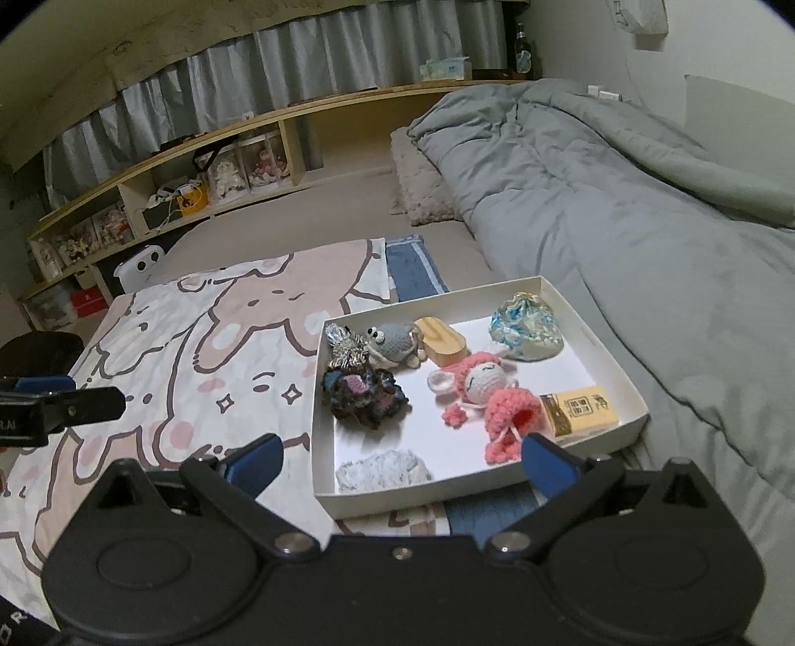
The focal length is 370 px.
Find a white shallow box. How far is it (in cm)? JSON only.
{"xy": [451, 454], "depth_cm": 35.2}
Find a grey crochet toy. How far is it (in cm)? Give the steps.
Pixel: (393, 344)
Edge pixels: (368, 347), (421, 345)
Size in the image = sqrt((421 - 368)^2 + (347 - 345)^2) = 53 px
Real size ≈ 6.5 cm
Distance = focal length * real size / size in the image = 370 * 6.5 / 53 = 45.4 cm
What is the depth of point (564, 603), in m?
0.039
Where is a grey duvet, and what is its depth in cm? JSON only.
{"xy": [575, 189], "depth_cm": 54.4}
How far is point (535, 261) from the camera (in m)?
0.520
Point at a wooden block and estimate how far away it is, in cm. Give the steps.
Pixel: (445, 346)
Edge pixels: (424, 345), (459, 333)
Size in the image = sqrt((459 - 424)^2 + (345 - 333)^2) = 37 px
Real size ≈ 4.8 cm
Distance = focal length * real size / size in the image = 370 * 4.8 / 37 = 48.0 cm
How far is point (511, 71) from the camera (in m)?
1.103
